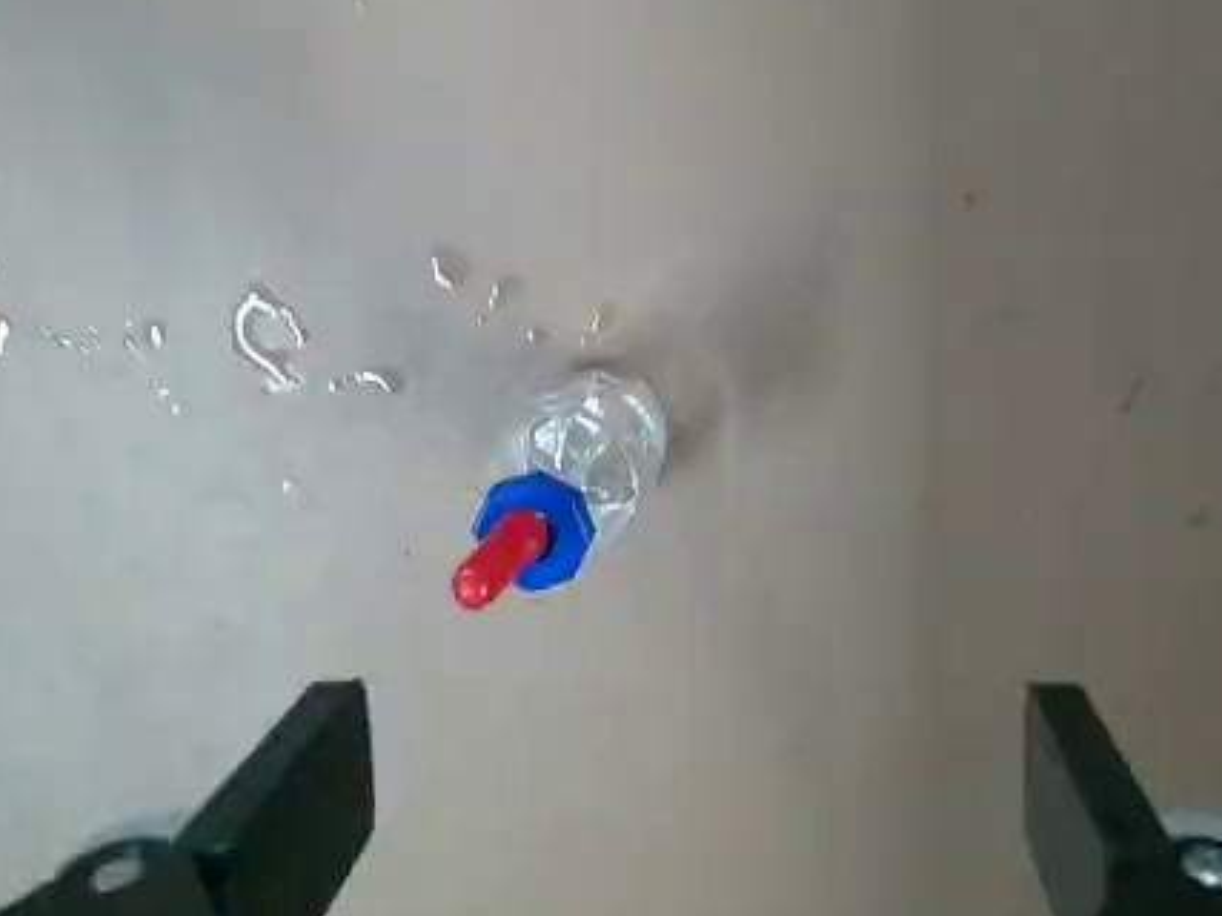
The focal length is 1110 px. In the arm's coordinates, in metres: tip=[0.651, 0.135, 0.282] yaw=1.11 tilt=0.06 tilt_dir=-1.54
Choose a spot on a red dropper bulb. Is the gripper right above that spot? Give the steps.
Red dropper bulb: at (513, 545)
Spot straight below the gripper: (785, 347)
Gap right in the picture ≈ -0.074 m
Gap up in the picture ≈ -0.038 m
Picture right, in the arm's axes = (cos(yaw), sin(yaw)) = (cos(1.11), sin(1.11)) = (0.445, 0.896)
Picture up, in the arm's axes = (-sin(yaw), cos(yaw)) = (-0.896, 0.445)
Move = gap right * picture right + gap up * picture up = -0.074 * (0.445, 0.896) + (-0.038) * (-0.896, 0.445) = (0.001, -0.083) m
New position = tip + move = (0.651, 0.135) + (0.001, -0.083) = (0.652, 0.052) m
Distance to move = sqrt(0.001^2 + (-0.083)^2) = 0.083 m
Lined up (within 0.02 m)? 0.083 >= 0.02, so no
